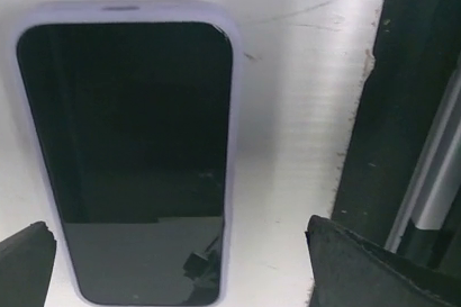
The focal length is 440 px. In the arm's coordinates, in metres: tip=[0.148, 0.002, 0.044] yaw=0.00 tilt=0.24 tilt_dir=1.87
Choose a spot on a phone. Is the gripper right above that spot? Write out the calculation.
Phone: pixel (132, 81)
Where the gripper would land: (186, 174)
Gap right in the picture ≈ -0.019 m
Gap up in the picture ≈ 0.040 m
Picture right, in the arm's axes = (cos(yaw), sin(yaw)) = (cos(0.00), sin(0.00)) = (1.000, 0.000)
Picture up, in the arm's axes = (-sin(yaw), cos(yaw)) = (0.000, 1.000)
Move = gap right · picture right + gap up · picture up = -0.019 · (1.000, 0.000) + 0.040 · (0.000, 1.000) = (-0.019, 0.040) m
Target = tip + move = (0.148, 0.002) + (-0.019, 0.040) = (0.129, 0.042) m
Length of the move = √((-0.019)² + 0.040²) = 0.044 m
Lined up (within 0.02 m)? 0.044 ≥ 0.02, so no
